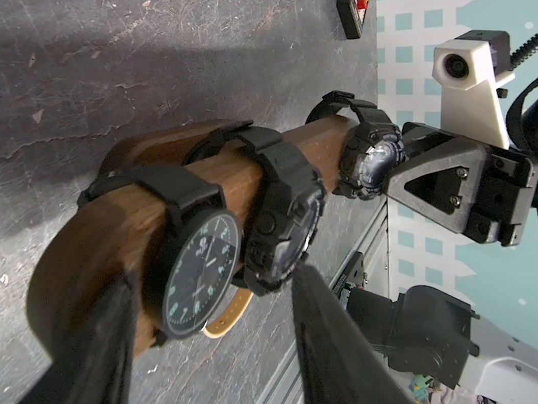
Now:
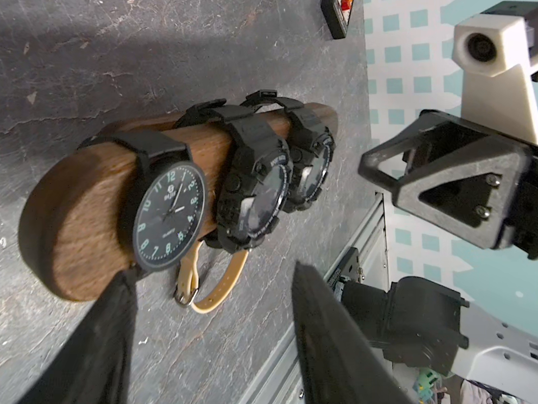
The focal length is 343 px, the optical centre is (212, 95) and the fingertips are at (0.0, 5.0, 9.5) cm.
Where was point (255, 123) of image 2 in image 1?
[287, 151]
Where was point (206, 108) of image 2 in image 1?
[232, 132]
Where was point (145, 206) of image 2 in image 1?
[176, 268]
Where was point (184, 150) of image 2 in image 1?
[217, 193]
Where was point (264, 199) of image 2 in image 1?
[298, 239]
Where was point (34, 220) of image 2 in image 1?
[47, 292]
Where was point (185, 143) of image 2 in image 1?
[217, 184]
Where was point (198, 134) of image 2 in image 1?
[227, 167]
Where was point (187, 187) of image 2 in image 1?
[220, 235]
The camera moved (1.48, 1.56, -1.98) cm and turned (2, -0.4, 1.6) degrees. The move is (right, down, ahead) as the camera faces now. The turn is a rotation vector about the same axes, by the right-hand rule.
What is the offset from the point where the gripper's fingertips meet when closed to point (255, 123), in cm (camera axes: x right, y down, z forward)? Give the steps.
Match in image 1: (287, 151)
Lens distortion: small
With the camera's turn undone = (287, 151) rotated by (-2, 0.4, -1.6) degrees = (292, 161)
Disparity in y = 161 − 123 = 38 px
Pixels from centre = 161 − 95 = 66 px
Depth = (focal length × move down − pixels from centre × move ahead) ÷ disparity = (343 × 1.56 − 66 × (-1.98)) ÷ 38 = (535.08 − (-130.68)) ÷ 38 = 665.76 ÷ 38 = 17.5 cm
Right of the camera = (x − centre x) × depth ÷ focal length = (255 − 212) × 17.5 ÷ 343 = 2.2 cm
Down from the camera = (y − centre y) × depth ÷ focal length = (123 − 95) × 17.5 ÷ 343 = 1.4 cm
Offset = (right, down, depth) − fingertips = (2.2, 1.4, 17.5) − (0.0, 5.0, 9.5) = (2.2, -3.6, 8.0) cm
Between the fingers? no
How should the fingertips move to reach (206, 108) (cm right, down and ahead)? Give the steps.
Match in image 1: (232, 132)
Lens distortion: small
With the camera's turn undone = (232, 132) rotated by (-2, 0.4, -1.6) degrees = (236, 144)
Disparity in y = 144 − 108 = 36 px
Pixels from centre = 144 − 95 = 49 px
Depth = (focal length × move down − pixels from centre × move ahead) ÷ disparity = (343 × 1.56 − 49 × (-1.98)) ÷ 36 = (535.08 − (-97.02)) ÷ 36 = 632.1 ÷ 36 = 17.6 cm
Right of the camera = (x − centre x) × depth ÷ focal length = (206 − 212) × 17.6 ÷ 343 = -0.3 cm
Down from the camera = (y − centre y) × depth ÷ focal length = (108 − 95) × 17.6 ÷ 343 = 0.7 cm
Offset = (right, down, depth) − fingertips = (-0.3, 0.7, 17.6) − (0.0, 5.0, 9.5) = (-0.3, -4.3, 8.1) cm
Between the fingers? no
